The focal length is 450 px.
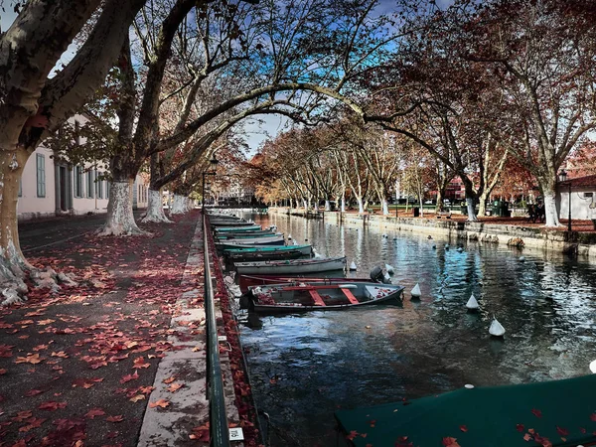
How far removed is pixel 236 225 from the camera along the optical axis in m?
32.8

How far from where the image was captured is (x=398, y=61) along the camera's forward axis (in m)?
18.3

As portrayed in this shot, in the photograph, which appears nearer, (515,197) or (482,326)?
(482,326)

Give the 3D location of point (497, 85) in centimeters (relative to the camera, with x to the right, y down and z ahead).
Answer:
(1188, -821, 2666)

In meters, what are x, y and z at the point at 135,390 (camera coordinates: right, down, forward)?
(-1.47, 1.52, 4.05)

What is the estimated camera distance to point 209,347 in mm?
2826

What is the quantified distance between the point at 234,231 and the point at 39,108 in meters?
19.2

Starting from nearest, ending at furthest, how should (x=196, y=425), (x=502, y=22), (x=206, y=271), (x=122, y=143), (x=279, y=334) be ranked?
(x=196, y=425) → (x=206, y=271) → (x=279, y=334) → (x=122, y=143) → (x=502, y=22)

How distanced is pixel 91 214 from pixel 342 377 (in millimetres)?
36962

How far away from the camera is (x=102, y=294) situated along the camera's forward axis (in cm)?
800

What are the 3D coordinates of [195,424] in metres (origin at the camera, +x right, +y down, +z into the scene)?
(-0.80, 1.57, 3.48)

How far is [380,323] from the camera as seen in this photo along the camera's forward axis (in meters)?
10.5

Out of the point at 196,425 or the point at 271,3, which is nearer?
the point at 196,425

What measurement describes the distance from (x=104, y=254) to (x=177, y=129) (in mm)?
9113

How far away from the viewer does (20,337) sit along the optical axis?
5508 millimetres

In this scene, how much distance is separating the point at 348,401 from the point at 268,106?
14.2 m

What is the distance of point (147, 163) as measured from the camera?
28484mm

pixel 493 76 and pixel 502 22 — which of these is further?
pixel 493 76

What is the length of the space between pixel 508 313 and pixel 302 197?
199ft

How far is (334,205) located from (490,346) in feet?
226

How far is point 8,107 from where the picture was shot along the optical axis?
7219 millimetres

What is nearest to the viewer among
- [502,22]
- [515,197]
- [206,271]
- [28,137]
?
[206,271]

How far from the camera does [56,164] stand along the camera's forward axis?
3209cm
